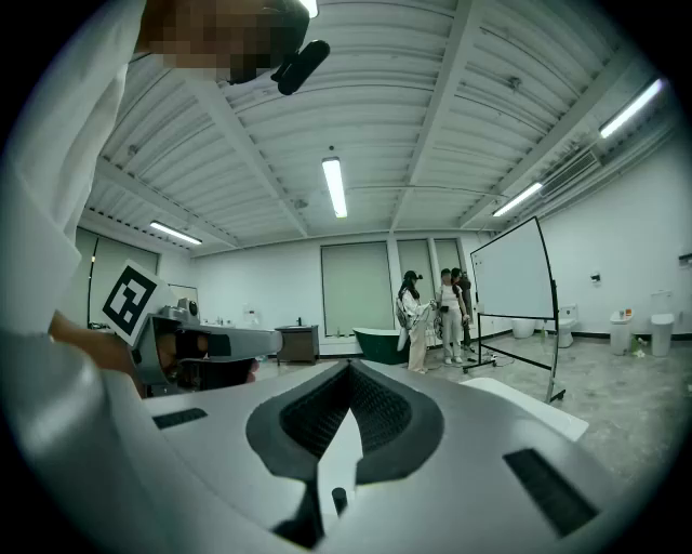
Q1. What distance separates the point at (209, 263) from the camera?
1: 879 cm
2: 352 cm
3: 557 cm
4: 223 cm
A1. 3

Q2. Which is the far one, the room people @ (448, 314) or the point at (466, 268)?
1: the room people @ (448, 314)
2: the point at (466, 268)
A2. 2

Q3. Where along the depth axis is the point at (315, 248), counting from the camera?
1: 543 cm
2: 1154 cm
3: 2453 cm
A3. 1

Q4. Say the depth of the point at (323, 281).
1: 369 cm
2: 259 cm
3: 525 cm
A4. 3

